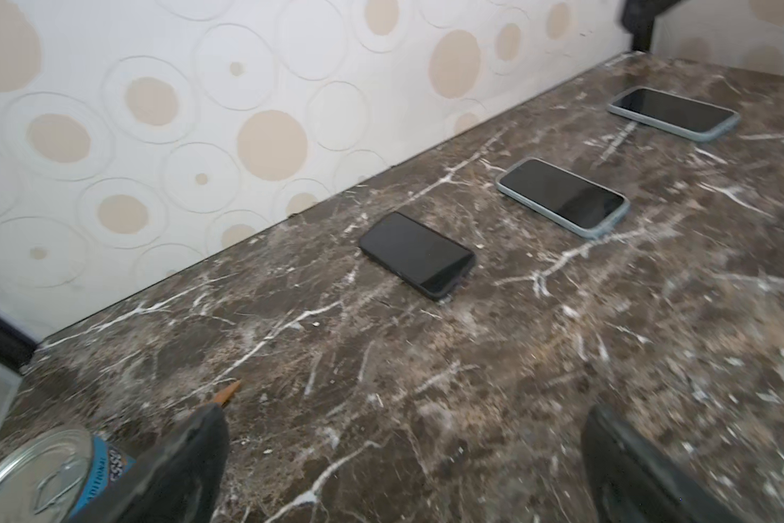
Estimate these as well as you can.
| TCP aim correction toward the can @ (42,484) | 22.0 cm left, then 14.6 cm down |
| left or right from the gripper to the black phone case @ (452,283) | right |
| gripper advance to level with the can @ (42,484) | 6.9 cm |
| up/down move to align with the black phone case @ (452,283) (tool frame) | 14.3 cm down |
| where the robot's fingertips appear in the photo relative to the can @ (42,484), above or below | above |
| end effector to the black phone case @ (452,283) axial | 25.5 cm |
